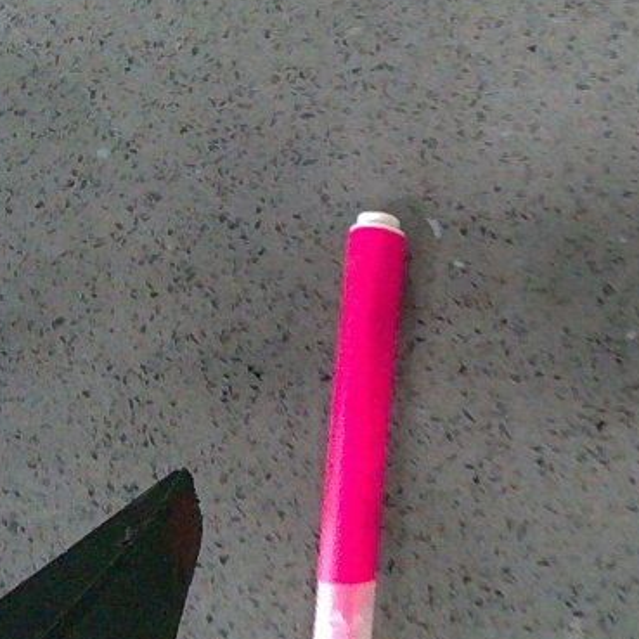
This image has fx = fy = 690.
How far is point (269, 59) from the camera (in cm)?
20.6
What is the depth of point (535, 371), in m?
0.181
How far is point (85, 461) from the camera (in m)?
0.200
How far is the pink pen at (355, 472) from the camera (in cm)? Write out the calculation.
Real size ~ 1.5 cm
Endpoints: (327, 470), (385, 475)
Size in pixels = sqrt((385 - 327)**2 + (475 - 470)**2) = 58 px
Distance = focal length * real size / size in pixels = 690 * 1.5 / 58 = 17.8 cm
